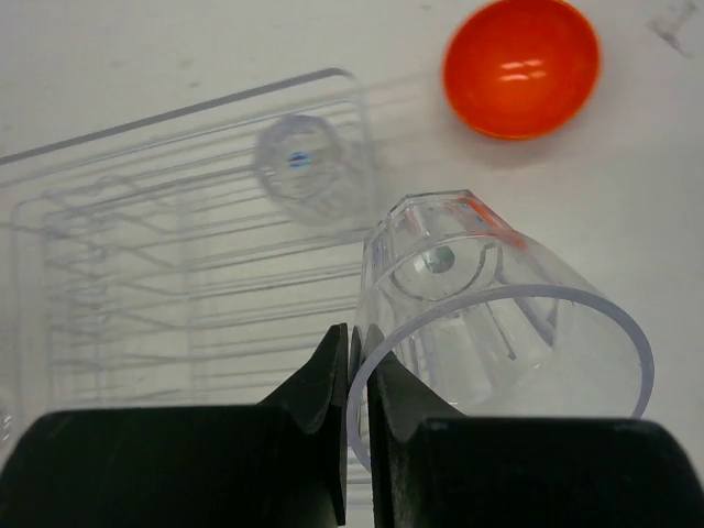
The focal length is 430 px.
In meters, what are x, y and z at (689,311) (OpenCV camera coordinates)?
(0.251, 0.031, 0.327)

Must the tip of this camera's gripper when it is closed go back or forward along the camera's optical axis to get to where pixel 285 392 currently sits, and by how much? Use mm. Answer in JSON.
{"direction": "back", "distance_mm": 60}

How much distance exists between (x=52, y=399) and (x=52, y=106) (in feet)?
1.083

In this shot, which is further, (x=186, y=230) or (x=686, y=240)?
(x=186, y=230)

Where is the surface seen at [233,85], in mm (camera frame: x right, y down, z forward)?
(-129, -188, 436)

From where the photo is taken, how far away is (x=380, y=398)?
0.086 m

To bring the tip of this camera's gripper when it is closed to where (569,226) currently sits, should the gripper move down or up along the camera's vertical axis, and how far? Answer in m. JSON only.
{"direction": "up", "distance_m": 0.055}

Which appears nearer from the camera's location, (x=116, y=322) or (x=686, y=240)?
(x=686, y=240)

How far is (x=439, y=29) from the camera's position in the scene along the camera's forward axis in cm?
39.0

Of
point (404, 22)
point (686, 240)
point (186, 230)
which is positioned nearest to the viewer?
point (686, 240)

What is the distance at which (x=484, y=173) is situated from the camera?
1.217 ft

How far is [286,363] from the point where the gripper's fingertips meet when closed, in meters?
0.267

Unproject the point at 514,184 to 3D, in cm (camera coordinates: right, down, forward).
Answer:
(13.0, -7.3, 36.5)

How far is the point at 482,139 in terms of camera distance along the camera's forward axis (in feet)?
1.227

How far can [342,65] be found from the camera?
1.344 feet

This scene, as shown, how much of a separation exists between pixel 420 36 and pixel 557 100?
141 millimetres

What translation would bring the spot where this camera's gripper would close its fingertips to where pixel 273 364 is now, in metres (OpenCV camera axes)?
(-0.080, 0.069, 0.252)

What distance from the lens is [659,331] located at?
1.083ft

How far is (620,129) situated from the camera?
0.348 metres

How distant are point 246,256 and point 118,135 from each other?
0.689ft

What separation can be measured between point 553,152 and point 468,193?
0.253ft

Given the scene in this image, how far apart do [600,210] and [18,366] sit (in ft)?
1.988

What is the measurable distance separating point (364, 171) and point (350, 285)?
0.345 feet

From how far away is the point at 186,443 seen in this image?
0.032 meters

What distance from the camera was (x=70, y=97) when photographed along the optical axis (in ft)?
1.594

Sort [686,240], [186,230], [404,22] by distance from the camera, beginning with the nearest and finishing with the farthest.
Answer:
[686,240] < [404,22] < [186,230]

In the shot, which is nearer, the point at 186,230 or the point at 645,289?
the point at 645,289
